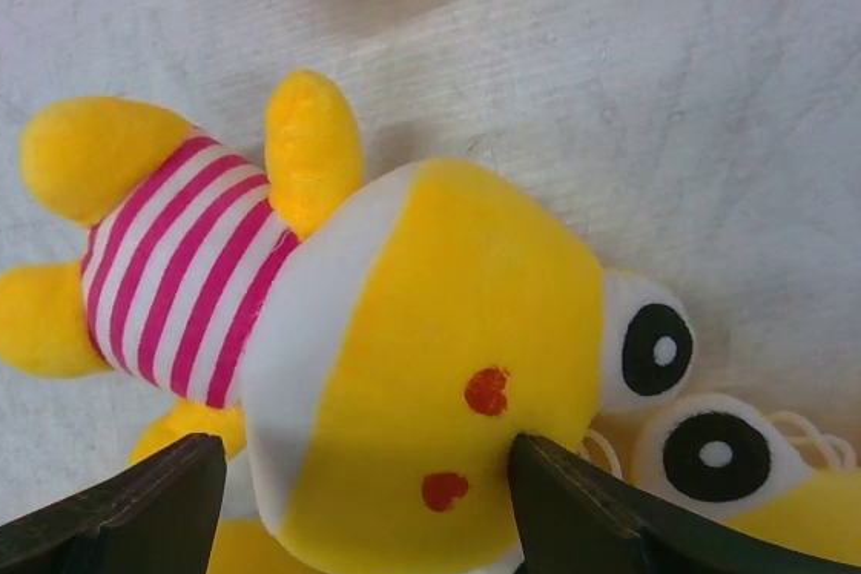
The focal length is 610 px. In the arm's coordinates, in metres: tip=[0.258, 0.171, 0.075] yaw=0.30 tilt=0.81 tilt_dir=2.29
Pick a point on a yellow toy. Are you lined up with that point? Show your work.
Yellow toy: at (709, 455)
Going straight down, the gripper lands at: (354, 440)
Gap right in the picture ≈ 0.082 m
Gap up in the picture ≈ -0.003 m
Picture right, in the arm's axes = (cos(yaw), sin(yaw)) = (cos(0.30), sin(0.30)) = (0.955, 0.296)
Picture up, in the arm's axes = (-sin(yaw), cos(yaw)) = (-0.296, 0.955)
Move = gap right × picture right + gap up × picture up = 0.082 × (0.955, 0.296) + (-0.003) × (-0.296, 0.955) = (0.079, 0.021) m
New position = tip + move = (0.258, 0.171) + (0.079, 0.021) = (0.337, 0.192) m
Length of the move = √(0.079² + 0.021²) = 0.082 m
Lined up (within 0.02 m)? 0.082 ≥ 0.02, so no
